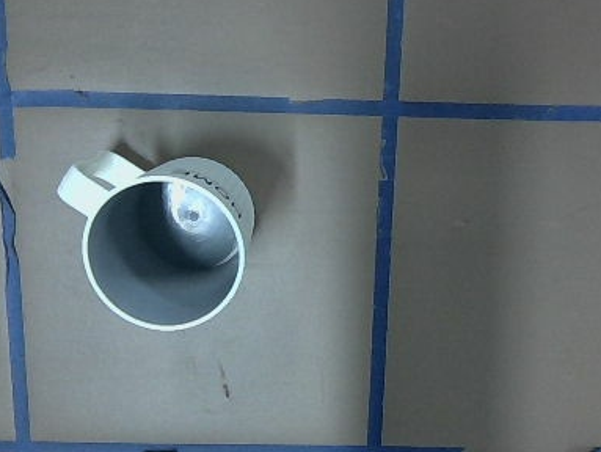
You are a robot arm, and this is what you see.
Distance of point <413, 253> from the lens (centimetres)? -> 46.9 cm
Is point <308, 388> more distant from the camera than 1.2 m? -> nope
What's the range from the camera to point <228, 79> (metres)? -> 0.446 m
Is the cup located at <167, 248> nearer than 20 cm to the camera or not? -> nope
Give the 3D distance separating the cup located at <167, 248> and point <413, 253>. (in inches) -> 6.2 in
